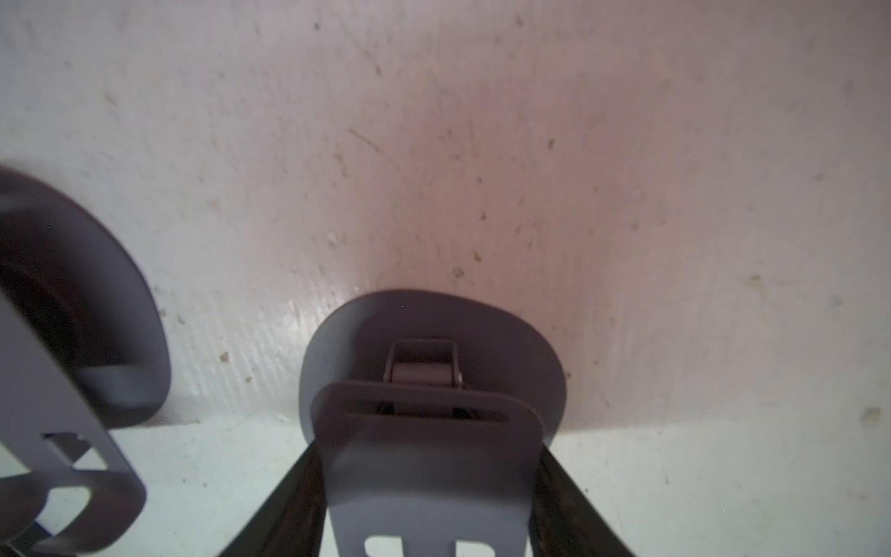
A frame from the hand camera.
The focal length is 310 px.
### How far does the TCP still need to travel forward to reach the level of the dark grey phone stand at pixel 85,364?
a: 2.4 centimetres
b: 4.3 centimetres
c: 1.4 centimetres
c

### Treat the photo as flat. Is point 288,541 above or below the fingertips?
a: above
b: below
b

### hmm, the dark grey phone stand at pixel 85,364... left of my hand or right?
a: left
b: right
a

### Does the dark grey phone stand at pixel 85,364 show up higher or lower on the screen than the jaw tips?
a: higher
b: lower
a

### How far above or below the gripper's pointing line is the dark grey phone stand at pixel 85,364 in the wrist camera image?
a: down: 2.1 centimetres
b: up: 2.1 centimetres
b

